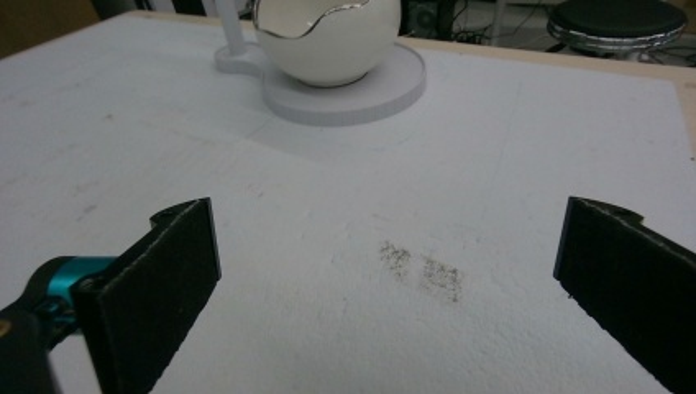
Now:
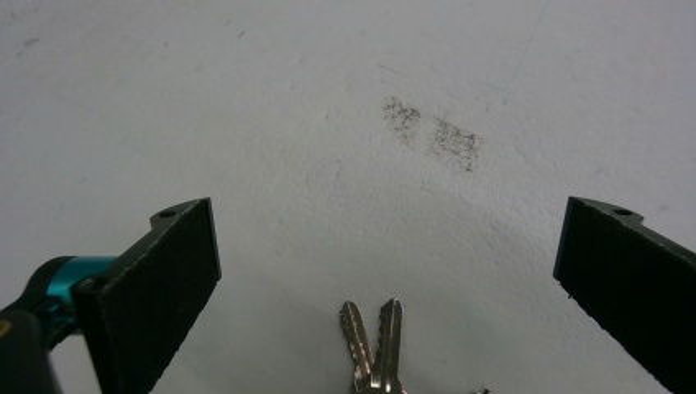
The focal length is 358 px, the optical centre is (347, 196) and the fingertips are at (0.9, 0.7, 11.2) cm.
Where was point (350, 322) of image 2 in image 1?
out of view
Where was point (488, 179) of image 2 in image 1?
[472, 308]
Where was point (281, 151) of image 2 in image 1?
[295, 293]
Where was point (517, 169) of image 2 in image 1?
[496, 297]
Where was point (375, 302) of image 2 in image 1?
out of view
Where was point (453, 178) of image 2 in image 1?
[443, 308]
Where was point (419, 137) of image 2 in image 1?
[411, 273]
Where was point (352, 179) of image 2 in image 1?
[357, 314]
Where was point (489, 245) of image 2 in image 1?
[481, 368]
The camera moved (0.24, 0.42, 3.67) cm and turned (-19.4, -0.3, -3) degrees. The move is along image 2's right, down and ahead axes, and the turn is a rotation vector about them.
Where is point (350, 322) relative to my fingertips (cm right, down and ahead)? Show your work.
Same point in image 1: out of view, so can't triangulate
Depth by eye ≈ 13.1 cm
Right of the camera = (x - centre x) * depth / focal length = (350 - 347) * 13.1 / 358 = 0.1 cm
Down from the camera = (y - centre y) * depth / focal length = (322 - 196) * 13.1 / 358 = 4.6 cm
Offset = (right, down, depth) - fingertips = (0.1, 4.6, 13.1) - (0.9, 0.7, 11.2) = (-0.8, 3.9, 1.9) cm
Between the fingers? no
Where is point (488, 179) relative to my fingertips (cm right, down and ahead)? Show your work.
Same point in image 1: (472, 308)
Lens distortion: small
Without the rotation = (472, 308) rotated by (19.4, 0.3, 3) degrees = (465, 190)
Shift in x = 465 - 488 = -23 px
Pixels from centre = 465 - 347 = 118 px
Depth = (focal length * move right - pixels from centre * move ahead) / shift = (358 * 0.24 - 118 * 3.67) / (-23) = (85.92 - 433.06) / (-23) = -347.14 / (-23) = 15.1 cm
Right of the camera = (x - centre x) * depth / focal length = (488 - 347) * 15.1 / 358 = 5.9 cm
Down from the camera = (y - centre y) * depth / focal length = (179 - 196) * 15.1 / 358 = -0.7 cm
Offset = (right, down, depth) - fingertips = (5.9, -0.7, 15.1) - (0.9, 0.7, 11.2) = (5.0, -1.4, 3.9) cm
Between the fingers? no
